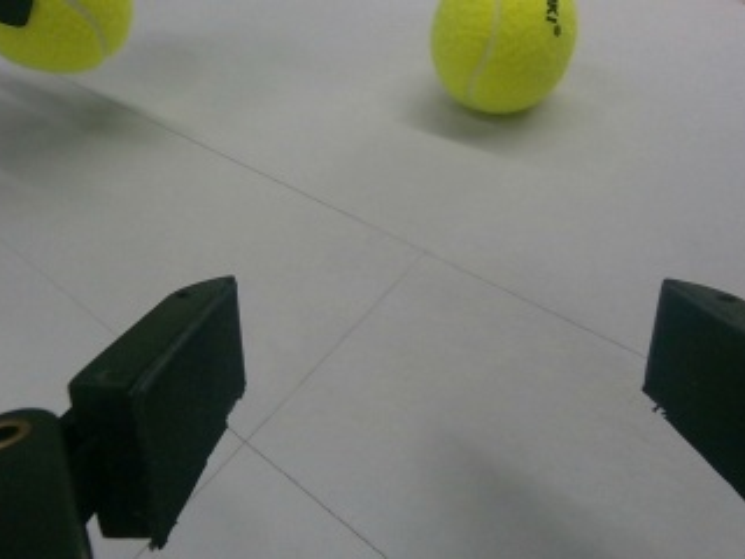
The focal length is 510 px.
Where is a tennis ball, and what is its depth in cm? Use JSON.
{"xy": [501, 40], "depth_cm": 21.1}
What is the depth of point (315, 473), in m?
0.140
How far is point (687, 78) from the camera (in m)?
0.275
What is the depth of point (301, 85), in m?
0.285
